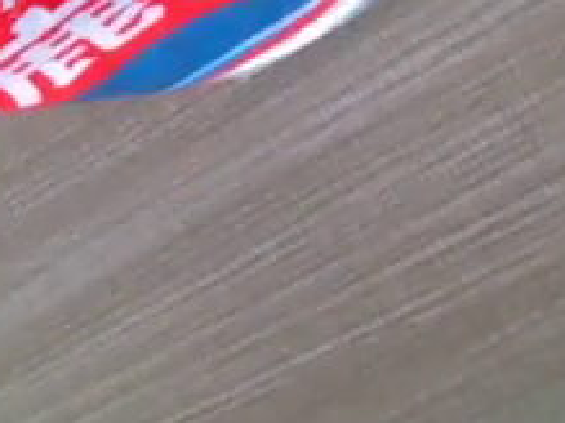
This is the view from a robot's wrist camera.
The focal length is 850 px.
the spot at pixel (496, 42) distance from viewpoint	23 centimeters
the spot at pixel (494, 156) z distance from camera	24 centimeters
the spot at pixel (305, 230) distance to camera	26 centimeters
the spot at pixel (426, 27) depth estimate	23 centimeters
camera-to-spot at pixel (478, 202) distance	25 centimeters
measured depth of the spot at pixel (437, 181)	25 centimeters
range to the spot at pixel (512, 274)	25 centimeters
